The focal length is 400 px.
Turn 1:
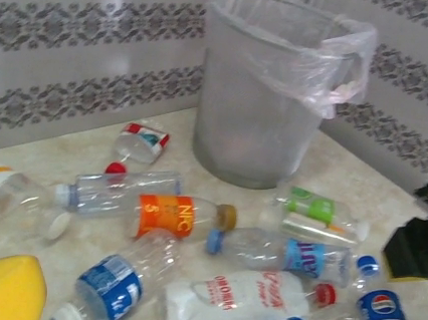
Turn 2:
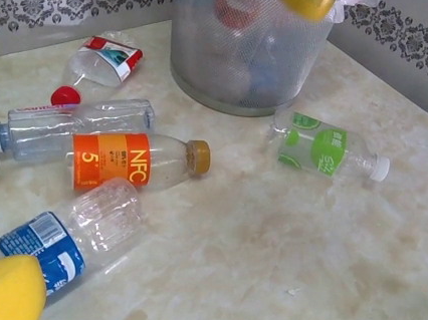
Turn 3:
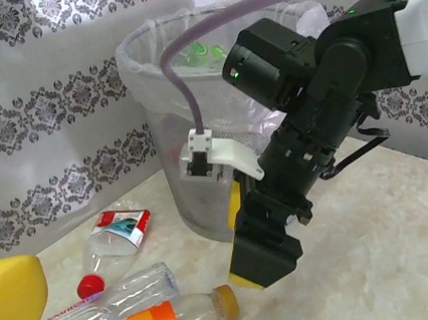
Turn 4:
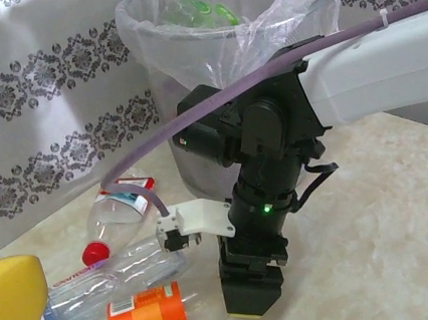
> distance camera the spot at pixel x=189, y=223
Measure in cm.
Approx. 38.0 cm.
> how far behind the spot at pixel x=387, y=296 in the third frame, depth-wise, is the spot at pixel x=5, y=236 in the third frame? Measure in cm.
Approx. 10.8 cm.
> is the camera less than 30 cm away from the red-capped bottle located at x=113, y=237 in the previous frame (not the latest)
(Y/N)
N.
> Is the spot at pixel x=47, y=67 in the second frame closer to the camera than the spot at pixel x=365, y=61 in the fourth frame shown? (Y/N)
N.
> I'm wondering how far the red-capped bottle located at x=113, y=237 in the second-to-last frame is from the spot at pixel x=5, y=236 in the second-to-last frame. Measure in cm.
Approx. 15.5 cm.
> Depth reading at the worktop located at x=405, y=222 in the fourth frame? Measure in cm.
Approx. 51.4 cm.
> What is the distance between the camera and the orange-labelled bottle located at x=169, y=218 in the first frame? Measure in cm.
Approx. 54.5 cm.
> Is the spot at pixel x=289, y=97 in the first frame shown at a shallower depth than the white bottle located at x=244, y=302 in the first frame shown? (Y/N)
N.
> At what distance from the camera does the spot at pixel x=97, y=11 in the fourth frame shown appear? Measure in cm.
Approx. 56.4 cm.
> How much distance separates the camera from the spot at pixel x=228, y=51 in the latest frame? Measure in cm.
Approx. 38.6 cm.
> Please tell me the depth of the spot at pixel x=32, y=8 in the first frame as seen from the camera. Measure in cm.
Approx. 55.7 cm.
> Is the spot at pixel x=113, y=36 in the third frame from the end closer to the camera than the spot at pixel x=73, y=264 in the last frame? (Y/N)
N.
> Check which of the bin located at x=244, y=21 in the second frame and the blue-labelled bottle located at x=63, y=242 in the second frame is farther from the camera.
The bin.
